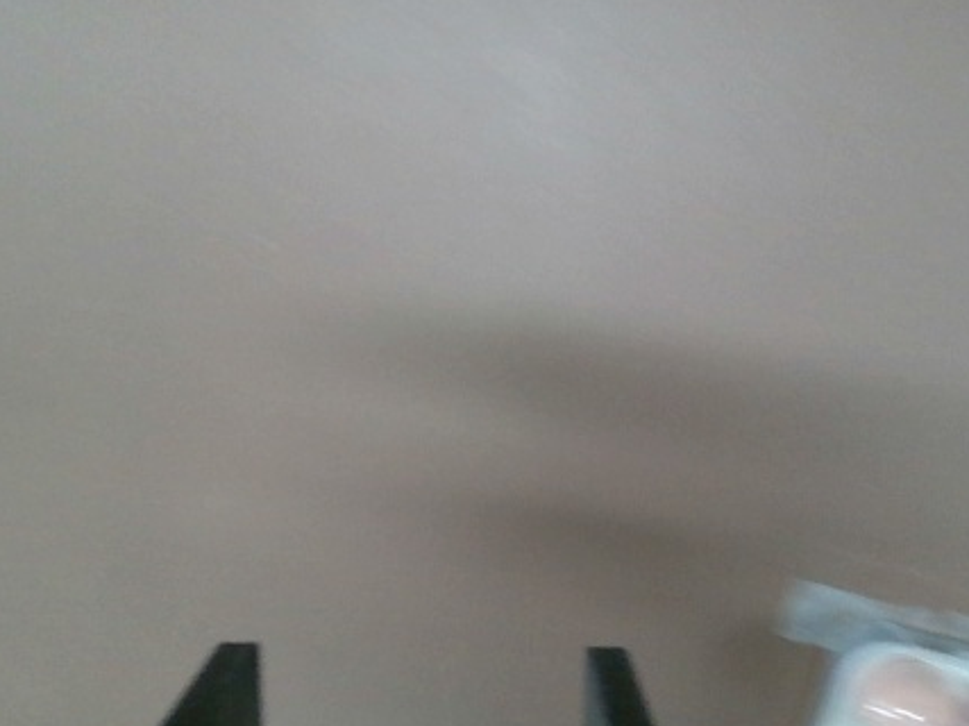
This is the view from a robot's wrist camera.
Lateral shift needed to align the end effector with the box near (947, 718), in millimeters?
About 224 mm right, I think.
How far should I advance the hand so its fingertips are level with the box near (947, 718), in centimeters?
Still 22.3 cm.
